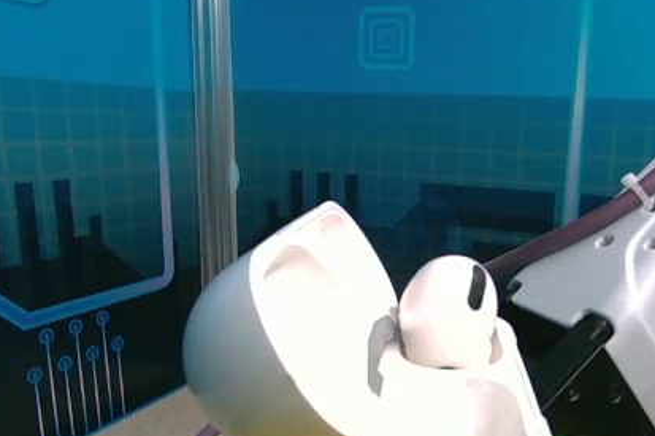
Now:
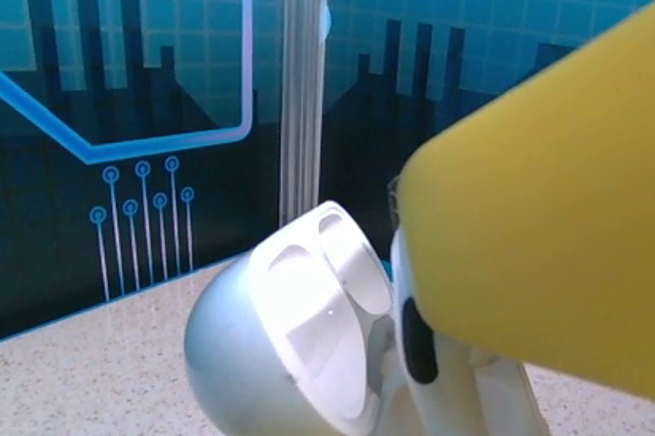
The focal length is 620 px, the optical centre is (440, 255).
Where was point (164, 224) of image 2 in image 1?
[96, 374]
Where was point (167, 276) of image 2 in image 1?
[101, 424]
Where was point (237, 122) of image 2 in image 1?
[160, 272]
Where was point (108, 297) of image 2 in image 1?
out of view
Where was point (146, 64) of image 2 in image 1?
[76, 233]
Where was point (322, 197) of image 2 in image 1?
hidden
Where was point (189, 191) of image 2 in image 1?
[119, 340]
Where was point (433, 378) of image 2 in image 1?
moved
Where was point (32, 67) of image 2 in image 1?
out of view
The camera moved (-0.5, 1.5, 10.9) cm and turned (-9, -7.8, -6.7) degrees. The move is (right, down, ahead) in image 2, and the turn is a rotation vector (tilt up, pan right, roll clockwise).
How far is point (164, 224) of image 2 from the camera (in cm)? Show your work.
Match in image 1: (96, 374)
Lens distortion: small
Corrected for the turn = (96, 374) rotated by (9, 7.8, 6.7) degrees = (198, 238)
Shift in x = 198 − 164 = 34 px
Pixels from centre = 198 − 440 = -242 px
Depth = (focal length × move right − pixels from centre × move ahead) / shift = (620 × (-0.5) − (-242) × 10.9) / 34 = (-310 − (-2637.8)) / 34 = 2327.8 / 34 = 68.5 cm
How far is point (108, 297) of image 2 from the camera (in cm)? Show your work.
Match in image 1: out of view, so can't triangulate
Depth by eye ≈ 66.2 cm
